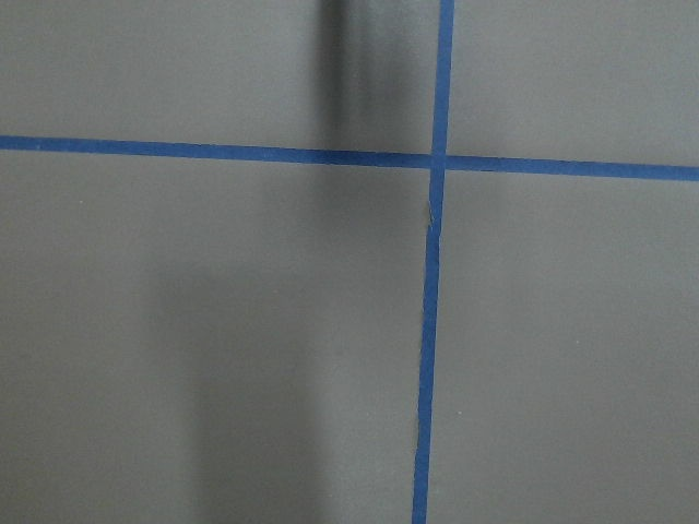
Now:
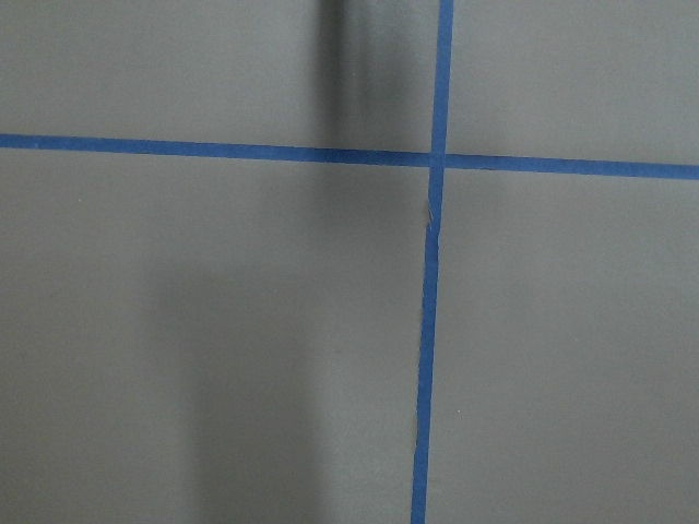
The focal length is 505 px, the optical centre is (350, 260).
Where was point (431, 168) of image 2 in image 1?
[432, 170]
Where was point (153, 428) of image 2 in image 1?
[154, 429]
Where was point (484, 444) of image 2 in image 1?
[485, 446]
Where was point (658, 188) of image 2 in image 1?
[658, 189]
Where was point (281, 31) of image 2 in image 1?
[281, 32]
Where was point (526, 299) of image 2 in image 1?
[527, 301]
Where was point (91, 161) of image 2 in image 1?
[92, 163]
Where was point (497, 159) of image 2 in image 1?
[498, 161]
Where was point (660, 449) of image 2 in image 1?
[661, 450]
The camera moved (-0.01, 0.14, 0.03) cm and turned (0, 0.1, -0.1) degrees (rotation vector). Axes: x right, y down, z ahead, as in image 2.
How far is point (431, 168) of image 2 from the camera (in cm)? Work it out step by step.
Same point in image 1: (432, 170)
Lens distortion: small
Without the rotation = (432, 170) rotated by (0, -0.1, 0.1) degrees = (431, 170)
Disparity in y = 170 - 168 = 2 px, too small to triangulate
Depth ~ 36.5 cm
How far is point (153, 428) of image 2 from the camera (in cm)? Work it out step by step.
Same point in image 1: (154, 429)
Lens distortion: small
Without the rotation = (154, 429) rotated by (0, -0.1, 0.1) degrees = (153, 429)
Disparity in y = 429 - 428 = 1 px, too small to triangulate
Depth ~ 37.0 cm
